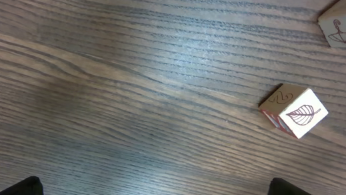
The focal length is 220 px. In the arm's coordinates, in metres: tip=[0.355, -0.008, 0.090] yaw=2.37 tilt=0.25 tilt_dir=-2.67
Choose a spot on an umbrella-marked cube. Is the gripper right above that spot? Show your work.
Umbrella-marked cube: at (341, 22)
Where the gripper would land: (142, 126)
Offset right in the picture ≈ 0.150 m
Offset up in the picture ≈ 0.086 m
Picture right, in the arm's axes = (cos(yaw), sin(yaw)) = (cos(2.37), sin(2.37)) = (-0.717, 0.697)
Picture up, in the arm's axes = (-sin(yaw), cos(yaw)) = (-0.697, -0.717)
Move = offset right · picture right + offset up · picture up = 0.150 · (-0.717, 0.697) + 0.086 · (-0.697, -0.717) = (-0.167, 0.043) m
Goal = tip + move = (0.355, -0.008) + (-0.167, 0.043) = (0.188, 0.035) m
Distance to move = √((-0.167)² + 0.043²) = 0.172 m
Lined up (within 0.02 m)? 0.172 ≥ 0.02, so no
